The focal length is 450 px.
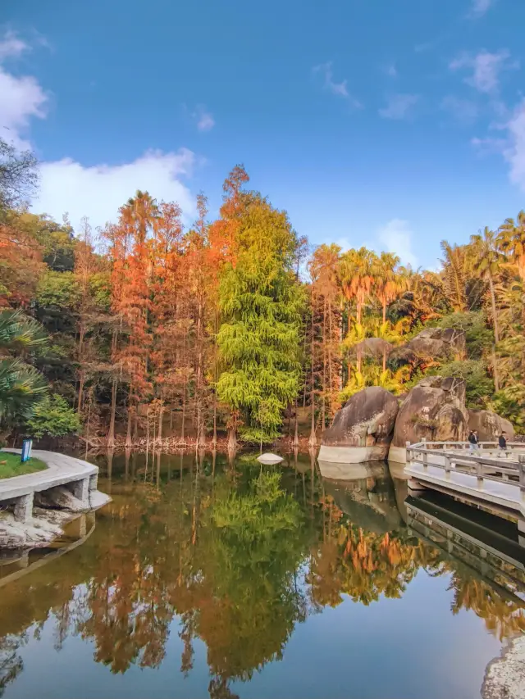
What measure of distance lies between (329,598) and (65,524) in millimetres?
6502

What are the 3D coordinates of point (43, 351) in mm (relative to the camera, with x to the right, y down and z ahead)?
(-10532, 79, 21609)

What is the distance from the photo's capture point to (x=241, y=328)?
26469 millimetres

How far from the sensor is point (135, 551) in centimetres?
895

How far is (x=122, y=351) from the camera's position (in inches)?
1009

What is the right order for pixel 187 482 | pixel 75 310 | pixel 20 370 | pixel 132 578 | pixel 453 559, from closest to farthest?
pixel 132 578 → pixel 453 559 → pixel 20 370 → pixel 187 482 → pixel 75 310

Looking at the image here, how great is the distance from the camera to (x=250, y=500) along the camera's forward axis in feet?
47.3

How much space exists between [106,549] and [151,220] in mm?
22825

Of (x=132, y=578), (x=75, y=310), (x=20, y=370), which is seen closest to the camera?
(x=132, y=578)

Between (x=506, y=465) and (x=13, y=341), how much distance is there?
39.1ft

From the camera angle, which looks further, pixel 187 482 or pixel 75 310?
pixel 75 310

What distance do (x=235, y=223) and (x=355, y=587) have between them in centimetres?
2383

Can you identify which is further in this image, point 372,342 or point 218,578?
point 372,342

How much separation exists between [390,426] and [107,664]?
66.2ft

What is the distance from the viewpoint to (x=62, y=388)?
81.6 ft

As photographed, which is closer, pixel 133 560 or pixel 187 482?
pixel 133 560

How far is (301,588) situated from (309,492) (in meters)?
8.26

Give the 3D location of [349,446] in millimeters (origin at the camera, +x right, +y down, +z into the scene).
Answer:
(4392, 4913, 22766)

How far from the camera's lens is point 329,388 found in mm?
29844

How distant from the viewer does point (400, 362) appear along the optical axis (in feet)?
101

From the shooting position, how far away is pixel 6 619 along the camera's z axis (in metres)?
6.03

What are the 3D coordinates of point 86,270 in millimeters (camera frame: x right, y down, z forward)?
(-10322, -4668, 26312)

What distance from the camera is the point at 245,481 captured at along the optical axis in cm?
1767
